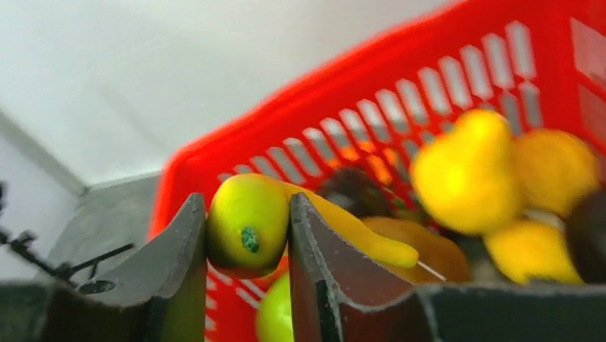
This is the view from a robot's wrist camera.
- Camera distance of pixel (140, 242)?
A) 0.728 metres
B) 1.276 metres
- A)
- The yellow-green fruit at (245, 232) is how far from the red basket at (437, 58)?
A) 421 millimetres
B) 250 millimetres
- B)
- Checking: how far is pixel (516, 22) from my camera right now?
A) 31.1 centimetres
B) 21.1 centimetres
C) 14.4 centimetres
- A)
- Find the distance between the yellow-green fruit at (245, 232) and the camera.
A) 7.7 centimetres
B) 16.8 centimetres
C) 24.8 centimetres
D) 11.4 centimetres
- D)
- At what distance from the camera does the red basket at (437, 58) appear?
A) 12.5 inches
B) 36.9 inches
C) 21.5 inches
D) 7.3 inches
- A)
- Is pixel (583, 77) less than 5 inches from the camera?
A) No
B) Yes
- A)
